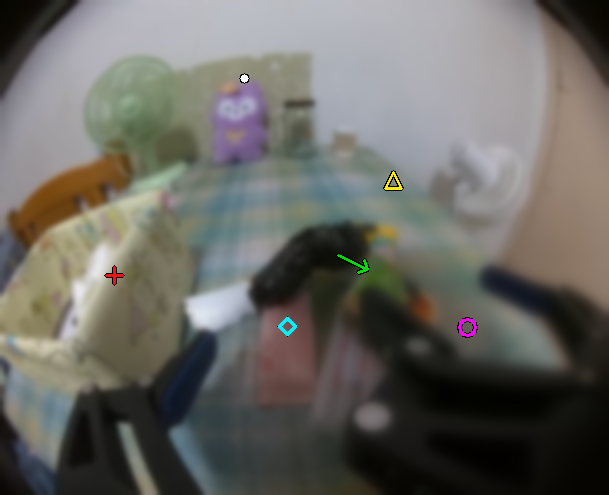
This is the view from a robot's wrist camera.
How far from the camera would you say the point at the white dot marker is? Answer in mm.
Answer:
441
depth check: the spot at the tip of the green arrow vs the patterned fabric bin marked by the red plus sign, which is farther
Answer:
spot at the tip of the green arrow
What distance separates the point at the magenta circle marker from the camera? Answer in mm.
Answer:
170
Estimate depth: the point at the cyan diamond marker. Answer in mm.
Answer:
171
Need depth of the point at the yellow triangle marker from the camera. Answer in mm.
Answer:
408
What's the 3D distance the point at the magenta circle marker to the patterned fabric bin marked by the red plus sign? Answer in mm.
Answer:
264
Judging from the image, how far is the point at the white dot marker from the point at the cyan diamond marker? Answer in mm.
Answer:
609
